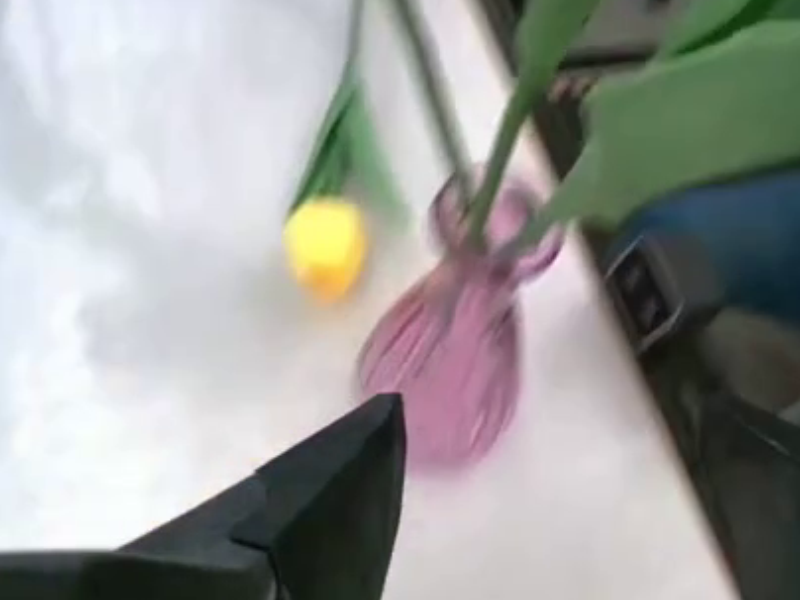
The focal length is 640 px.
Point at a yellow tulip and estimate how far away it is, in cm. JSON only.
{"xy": [325, 240], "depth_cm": 27.9}
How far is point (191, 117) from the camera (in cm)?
32.7
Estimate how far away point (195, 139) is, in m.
0.323
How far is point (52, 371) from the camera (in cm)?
26.2
